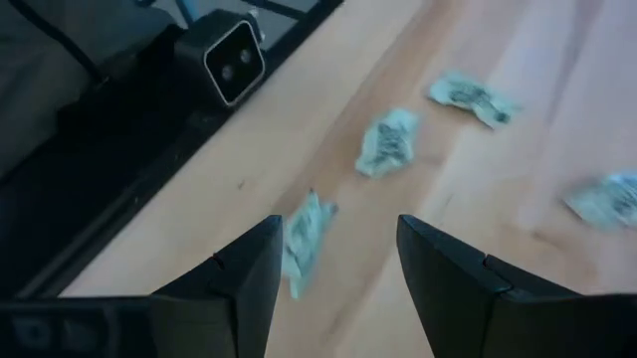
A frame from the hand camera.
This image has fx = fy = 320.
**Question:** Say the depth of the surface at (80,322). Report lengths in centimeters. Answer in a sentence.
**Answer:** The estimated depth of the surface at (80,322) from the camera is 3.6 cm.

**Question:** What's farther from the viewpoint: the surface at (563,24) or the surface at (542,172)? Answer in a sentence.
**Answer:** Measured from the camera, the farther of the surface at (563,24) and the surface at (542,172) is the surface at (563,24).

**Question:** Which of the two, the surface at (434,51) or the surface at (61,230), is further from the camera? Answer in a sentence.
**Answer:** Between the surface at (434,51) and the surface at (61,230), the more distant from the lens is the surface at (434,51).

**Question:** what is distance of the surface at (383,204) to the camera
Report lengths in centimeters. Answer in a sentence.
**Answer:** From the lens, the surface at (383,204) is about 18.6 cm away.

